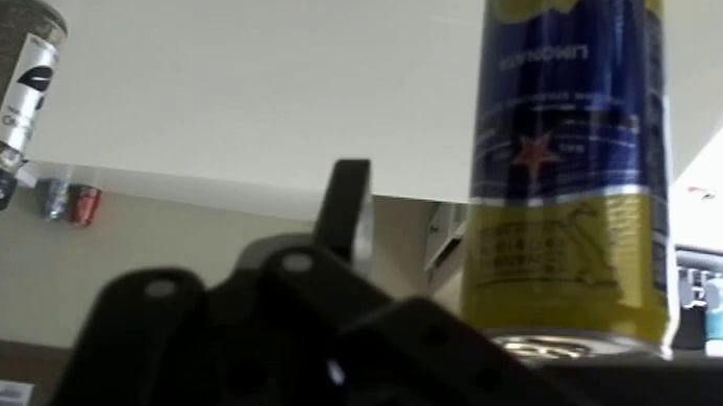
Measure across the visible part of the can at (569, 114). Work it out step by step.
True size ≈ 5.5 cm
Edges: (476, 113), (666, 117)
Size in the image = sqrt((666 - 476)^2 + (117 - 113)^2) = 190 px
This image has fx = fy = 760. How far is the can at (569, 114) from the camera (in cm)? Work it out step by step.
Depth = focal length * true size / size in the image = 760 * 5.5 / 190 = 22.0 cm
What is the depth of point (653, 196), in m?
0.210
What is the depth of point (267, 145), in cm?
48.9
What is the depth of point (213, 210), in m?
2.351
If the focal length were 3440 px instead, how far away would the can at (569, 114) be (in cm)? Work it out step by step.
Depth = focal length * true size / size in the image = 3440 * 5.5 / 190 = 99.6 cm
